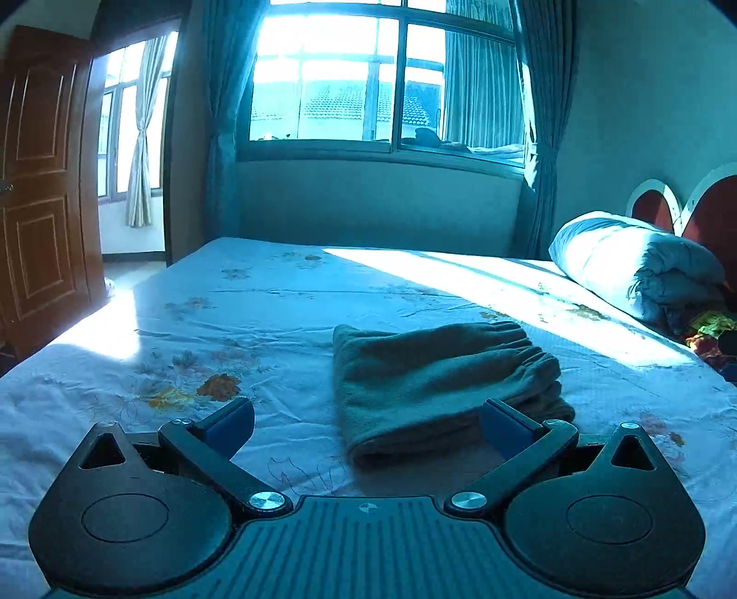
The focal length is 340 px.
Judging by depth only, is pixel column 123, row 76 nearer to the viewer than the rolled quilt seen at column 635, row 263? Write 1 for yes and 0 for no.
0
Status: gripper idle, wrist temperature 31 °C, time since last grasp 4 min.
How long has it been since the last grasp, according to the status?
It has been 4 minutes since the last grasp.
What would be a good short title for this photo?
Sunlit bedroom with folded garment
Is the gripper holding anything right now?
No, it's empty
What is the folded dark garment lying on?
The folded garment is lying on the bed, on top of a leaf-patterned sheet.
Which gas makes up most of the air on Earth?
Nitrogen
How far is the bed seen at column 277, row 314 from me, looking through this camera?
About 653 millimeters.
